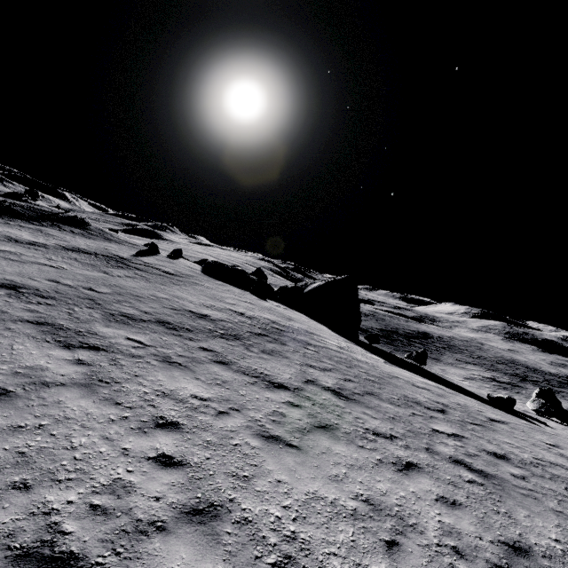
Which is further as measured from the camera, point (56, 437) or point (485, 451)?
point (485, 451)

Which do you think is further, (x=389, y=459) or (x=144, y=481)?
(x=389, y=459)

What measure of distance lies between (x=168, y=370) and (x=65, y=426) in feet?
10.5

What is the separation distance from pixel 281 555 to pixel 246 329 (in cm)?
1136

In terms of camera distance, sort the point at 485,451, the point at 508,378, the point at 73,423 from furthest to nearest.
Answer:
the point at 508,378 > the point at 485,451 > the point at 73,423

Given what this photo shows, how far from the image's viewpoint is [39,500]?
147 inches

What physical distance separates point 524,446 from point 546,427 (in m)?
5.58

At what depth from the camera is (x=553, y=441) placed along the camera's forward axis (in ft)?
37.3

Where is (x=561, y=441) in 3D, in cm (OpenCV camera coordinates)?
(1151, 654, 1179)

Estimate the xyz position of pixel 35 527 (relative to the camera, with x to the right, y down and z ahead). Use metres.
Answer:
(-2.98, 2.93, 3.41)

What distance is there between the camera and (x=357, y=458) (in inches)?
262

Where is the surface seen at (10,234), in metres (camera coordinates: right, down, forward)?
(-21.75, -3.91, 22.56)

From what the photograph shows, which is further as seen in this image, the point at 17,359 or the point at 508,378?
the point at 508,378

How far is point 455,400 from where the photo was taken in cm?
1322

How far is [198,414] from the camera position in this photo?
21.6 feet

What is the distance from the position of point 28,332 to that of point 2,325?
75 cm

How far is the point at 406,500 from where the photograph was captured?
574 centimetres

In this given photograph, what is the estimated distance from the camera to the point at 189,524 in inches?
157

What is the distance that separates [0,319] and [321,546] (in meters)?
10.2

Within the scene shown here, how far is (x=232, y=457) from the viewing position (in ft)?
18.1

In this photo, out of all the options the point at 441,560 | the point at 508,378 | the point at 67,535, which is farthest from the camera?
the point at 508,378

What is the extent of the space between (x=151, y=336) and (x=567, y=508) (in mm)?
12836

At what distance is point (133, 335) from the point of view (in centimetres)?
1002
